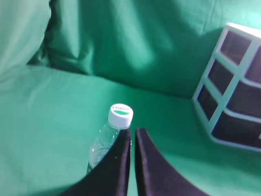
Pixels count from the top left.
Measured from the camera, the point at column 17, row 181 is 33 cm away.
The camera is separated from the point at column 169, row 149 by 49 cm.
The estimated depth of the point at column 118, row 79 from the camera is 73 cm.
The point at column 209, row 101 is at a depth of 63 cm.
Along the camera's viewing axis, the point at column 99, row 26 is 66 cm out.
Comparing how far the point at column 34, row 102 and the point at column 68, row 65 are from the camera, the farther is the point at column 68, row 65.
